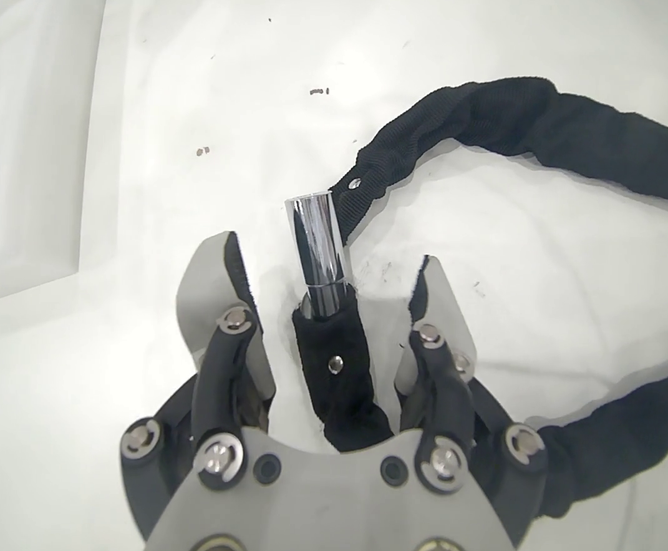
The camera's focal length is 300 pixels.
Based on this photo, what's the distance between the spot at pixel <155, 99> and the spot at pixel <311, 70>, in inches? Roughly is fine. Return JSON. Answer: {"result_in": 5}
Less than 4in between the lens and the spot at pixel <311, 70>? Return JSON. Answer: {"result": false}
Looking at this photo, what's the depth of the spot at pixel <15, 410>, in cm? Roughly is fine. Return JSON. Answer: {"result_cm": 18}
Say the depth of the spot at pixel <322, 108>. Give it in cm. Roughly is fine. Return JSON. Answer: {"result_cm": 17}
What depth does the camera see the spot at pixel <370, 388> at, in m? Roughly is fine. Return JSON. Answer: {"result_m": 0.12}
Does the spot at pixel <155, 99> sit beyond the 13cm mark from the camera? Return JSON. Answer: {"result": true}
